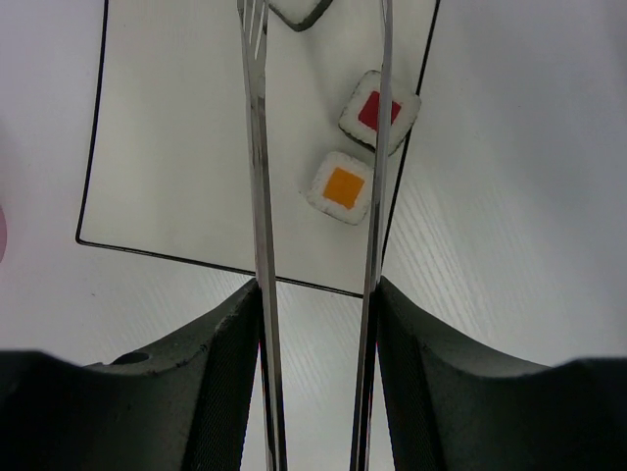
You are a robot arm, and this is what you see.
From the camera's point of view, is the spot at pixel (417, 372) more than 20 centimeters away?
no
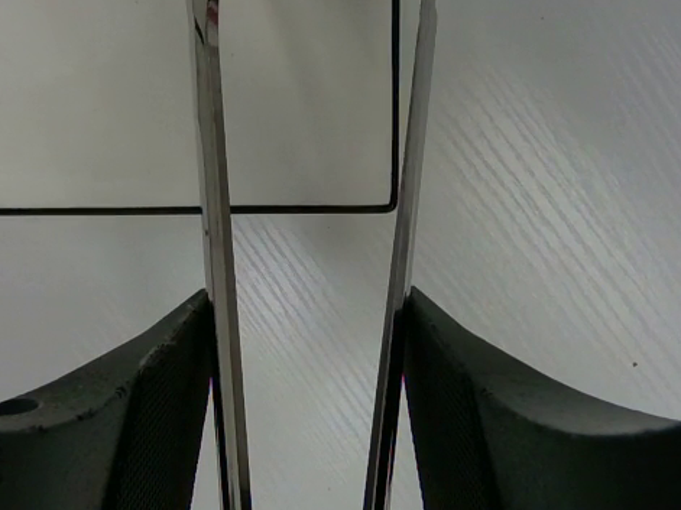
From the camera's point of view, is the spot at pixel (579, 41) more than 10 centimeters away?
yes
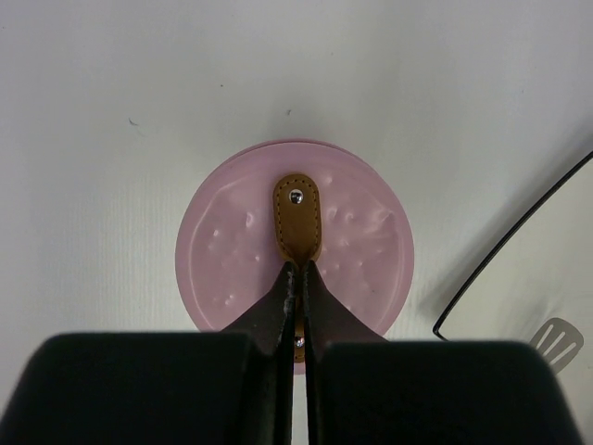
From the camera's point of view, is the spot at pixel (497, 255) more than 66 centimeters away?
no
